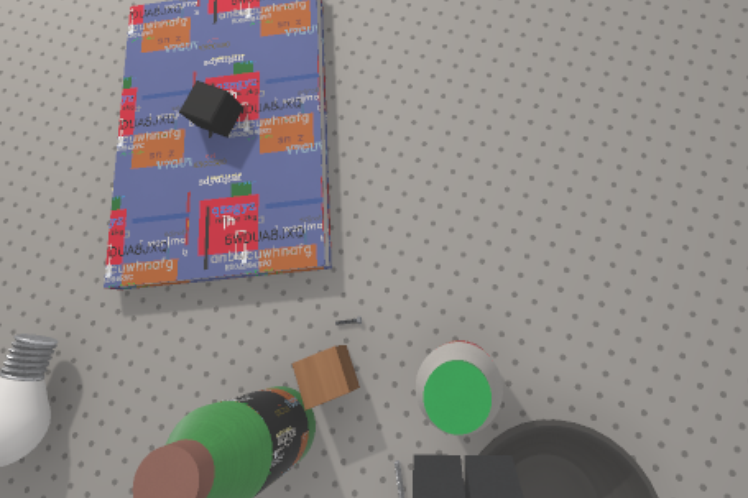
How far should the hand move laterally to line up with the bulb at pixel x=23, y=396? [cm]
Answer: Left: 27.1 cm.
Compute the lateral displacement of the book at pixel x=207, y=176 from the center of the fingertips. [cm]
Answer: Left: 17.2 cm.
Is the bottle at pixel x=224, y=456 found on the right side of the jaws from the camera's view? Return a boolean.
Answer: False
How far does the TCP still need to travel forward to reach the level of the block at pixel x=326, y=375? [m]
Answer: 0.179 m.
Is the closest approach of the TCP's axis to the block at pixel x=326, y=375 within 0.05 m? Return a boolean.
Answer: False
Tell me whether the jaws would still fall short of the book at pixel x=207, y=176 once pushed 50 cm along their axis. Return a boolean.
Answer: False
